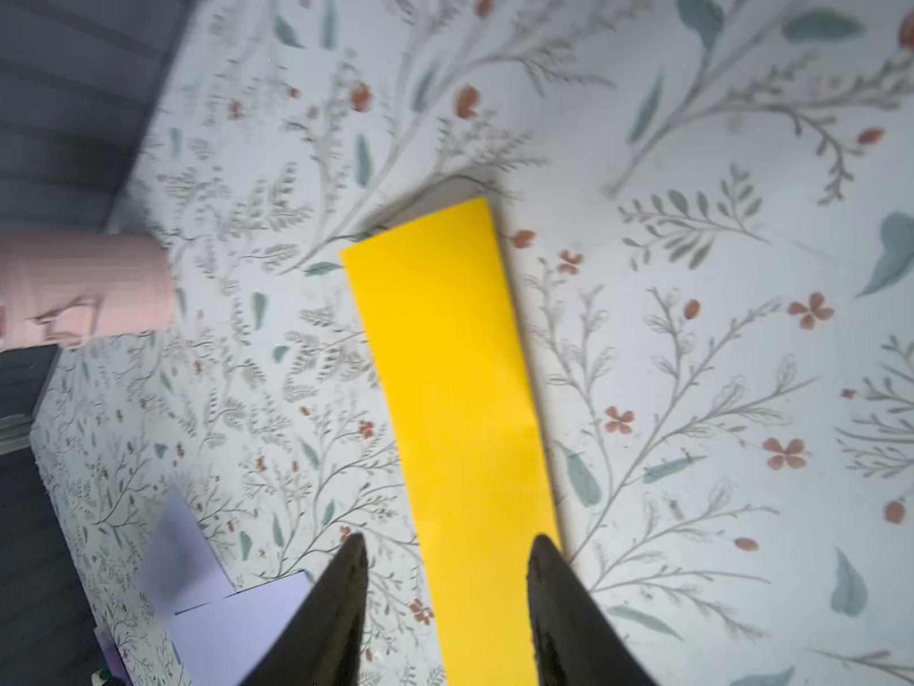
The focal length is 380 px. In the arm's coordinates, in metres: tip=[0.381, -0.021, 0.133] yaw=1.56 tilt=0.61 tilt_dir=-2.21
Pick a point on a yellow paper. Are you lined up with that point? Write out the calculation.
Yellow paper: pixel (441, 356)
Going straight down, the gripper lands at: (570, 415)
Gap right in the image: about -0.072 m
Gap up in the image: about 0.024 m
Image right, in the arm's axes = (cos(yaw), sin(yaw)) = (cos(1.56), sin(1.56)) = (0.011, 1.000)
Image up, in the arm's axes = (-sin(yaw), cos(yaw)) = (-1.000, 0.011)
Move = gap right * image right + gap up * image up = -0.072 * (0.011, 1.000) + 0.024 * (-1.000, 0.011) = (-0.025, -0.072) m
Goal = tip + move = (0.381, -0.021) + (-0.025, -0.072) = (0.356, -0.093) m
Distance to move = sqrt((-0.025)^2 + (-0.072)^2) = 0.076 m
Lined up (within 0.02 m)? 0.076 >= 0.02, so no
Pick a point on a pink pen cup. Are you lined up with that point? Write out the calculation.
Pink pen cup: pixel (85, 290)
Going straight down, the gripper lands at: (570, 415)
Gap right in the image: about -0.381 m
Gap up in the image: about 0.056 m
Image right, in the arm's axes = (cos(yaw), sin(yaw)) = (cos(1.56), sin(1.56)) = (0.011, 1.000)
Image up, in the arm's axes = (-sin(yaw), cos(yaw)) = (-1.000, 0.011)
Move = gap right * image right + gap up * image up = -0.381 * (0.011, 1.000) + 0.056 * (-1.000, 0.011) = (-0.060, -0.380) m
Goal = tip + move = (0.381, -0.021) + (-0.060, -0.380) = (0.321, -0.401) m
Distance to move = sqrt((-0.060)^2 + (-0.380)^2) = 0.385 m
Lined up (within 0.02 m)? 0.385 >= 0.02, so no
